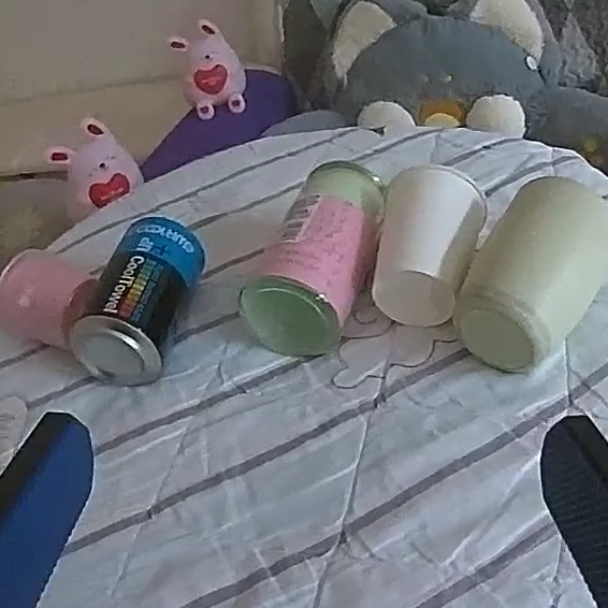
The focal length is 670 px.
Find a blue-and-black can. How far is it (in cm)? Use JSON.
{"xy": [125, 326], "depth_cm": 38.9}
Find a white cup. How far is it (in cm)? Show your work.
Location: (435, 208)
Endpoints: (416, 325), (443, 166)
Span in pixels = √((443 - 416)² + (325 - 166)²) = 161 px
True span ≈ 10.5 cm
Depth = focal length · true span / span in pixels = 670 · 10.5 / 161 = 43.7 cm
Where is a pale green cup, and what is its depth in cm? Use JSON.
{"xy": [549, 252], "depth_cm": 35.1}
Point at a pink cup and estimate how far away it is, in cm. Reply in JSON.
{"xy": [42, 291], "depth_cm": 44.0}
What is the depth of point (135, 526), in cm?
32.8
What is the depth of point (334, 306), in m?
0.386
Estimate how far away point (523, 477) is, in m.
0.305
